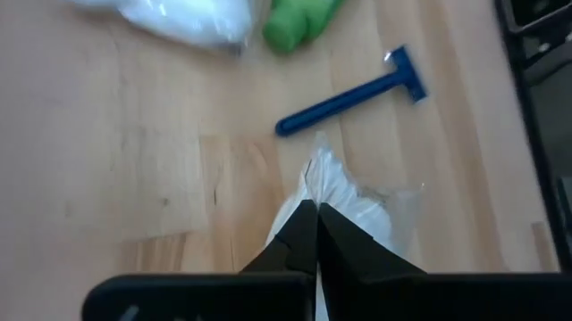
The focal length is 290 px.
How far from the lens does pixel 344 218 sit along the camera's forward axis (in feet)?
0.29

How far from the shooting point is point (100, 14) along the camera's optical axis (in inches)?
5.76

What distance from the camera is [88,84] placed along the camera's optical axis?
0.14 metres

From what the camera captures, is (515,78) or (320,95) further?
(515,78)

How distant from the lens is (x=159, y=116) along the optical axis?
149mm

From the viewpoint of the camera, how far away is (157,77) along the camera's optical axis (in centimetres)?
15.1

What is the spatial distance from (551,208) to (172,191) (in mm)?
309

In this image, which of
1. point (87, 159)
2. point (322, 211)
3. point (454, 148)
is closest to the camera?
point (322, 211)

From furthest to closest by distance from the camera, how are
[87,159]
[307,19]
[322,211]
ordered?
[307,19]
[87,159]
[322,211]

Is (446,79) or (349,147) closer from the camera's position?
(349,147)

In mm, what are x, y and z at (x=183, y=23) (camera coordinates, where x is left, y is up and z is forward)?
(52, 69, 143)

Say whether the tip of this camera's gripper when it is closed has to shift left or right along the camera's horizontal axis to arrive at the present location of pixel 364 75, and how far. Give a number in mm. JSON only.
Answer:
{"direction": "right", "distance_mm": 42}

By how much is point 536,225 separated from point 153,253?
293 mm

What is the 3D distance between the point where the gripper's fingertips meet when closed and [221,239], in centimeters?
6.4

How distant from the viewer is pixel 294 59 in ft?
0.60

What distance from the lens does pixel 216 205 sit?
0.15 metres

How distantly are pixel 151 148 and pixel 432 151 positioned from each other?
0.19 metres

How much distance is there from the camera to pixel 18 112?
0.13 meters

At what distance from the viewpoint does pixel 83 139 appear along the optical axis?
0.442 feet

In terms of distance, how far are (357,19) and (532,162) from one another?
201mm

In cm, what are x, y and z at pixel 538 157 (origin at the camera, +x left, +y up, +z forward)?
(-22.3, 0.5, 25.5)

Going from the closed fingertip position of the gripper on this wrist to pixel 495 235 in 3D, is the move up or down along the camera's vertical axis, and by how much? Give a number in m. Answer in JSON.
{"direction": "down", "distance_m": 0.037}

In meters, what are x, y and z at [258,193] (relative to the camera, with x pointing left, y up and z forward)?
(0.016, -0.017, 0.161)

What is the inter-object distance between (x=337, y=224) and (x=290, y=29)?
4.77 inches

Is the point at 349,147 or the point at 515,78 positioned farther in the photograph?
the point at 515,78

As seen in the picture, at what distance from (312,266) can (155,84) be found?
0.13 m

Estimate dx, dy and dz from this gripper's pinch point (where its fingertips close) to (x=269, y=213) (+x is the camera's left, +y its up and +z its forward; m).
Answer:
(0.021, -0.009, 0.051)
